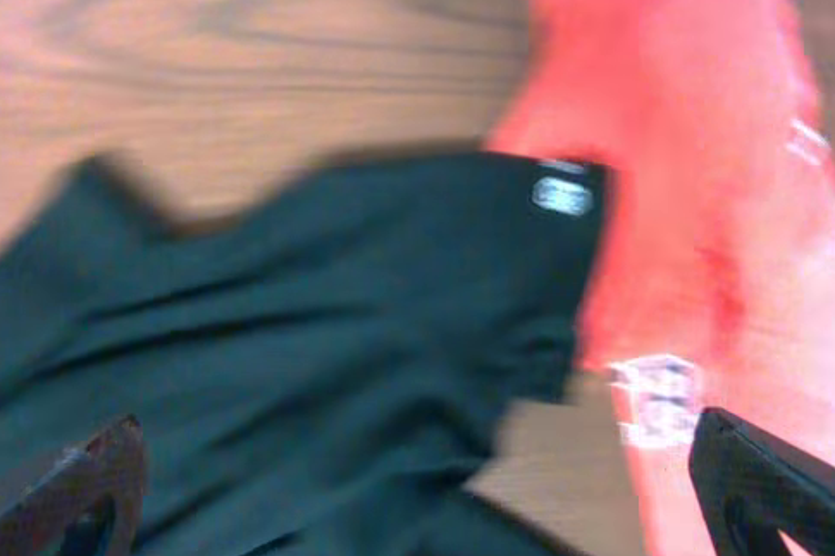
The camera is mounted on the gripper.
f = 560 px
is the black cloth near <298, 341> left of the jaws
Answer yes or no. Answer: yes
In the direction the gripper is pointing, how far off is the black cloth near <298, 341>? Reply in plain English. Answer: The black cloth near <298, 341> is 8.8 inches ahead.
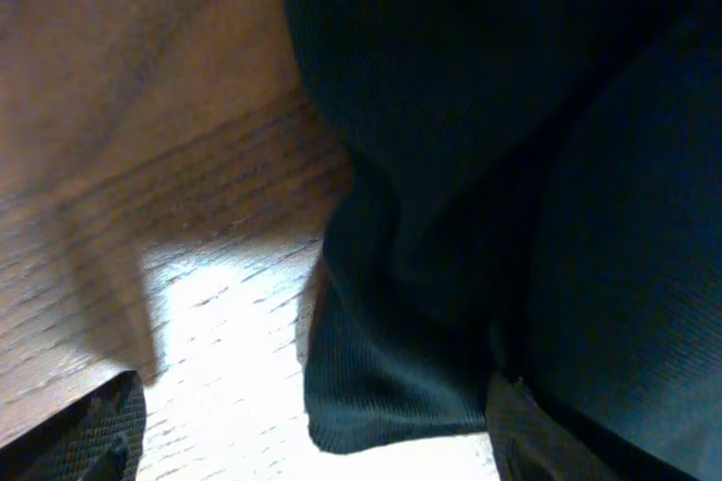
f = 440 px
is the clothes near <534, 205> left of the jaws
Answer yes or no. Answer: no
In the direction the gripper is pointing, how far off is the black garment near <495, 205>? Reply in plain English. Answer: The black garment near <495, 205> is 0.4 inches ahead.
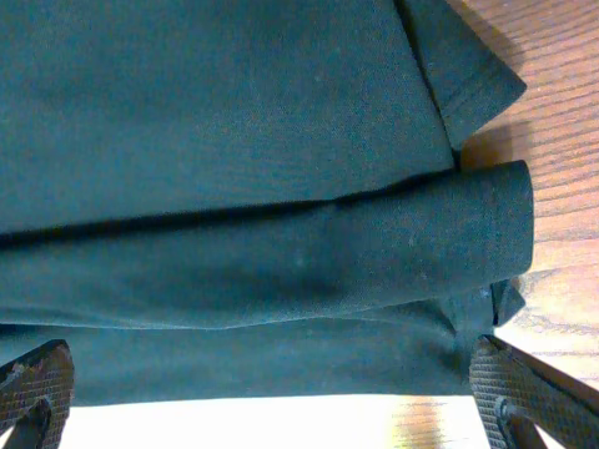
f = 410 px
is the layered hems near <247, 262> left of the jaws
Answer yes or no. Answer: yes
In the direction the gripper is pointing, how far off is the layered hems near <247, 262>? Reply in plain English. Answer: The layered hems near <247, 262> are 4.3 inches ahead.
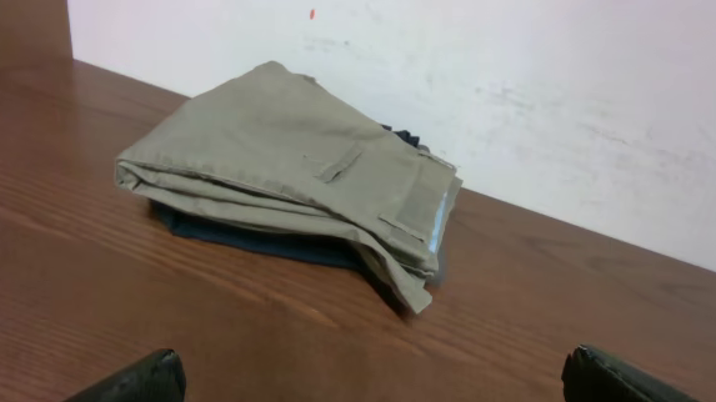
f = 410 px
is the folded khaki trousers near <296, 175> left of the jaws
Answer yes or no. Answer: yes
In the direction the gripper is pointing, how far off is the folded khaki trousers? Reply in plain English. Answer: The folded khaki trousers are 10.0 inches ahead.
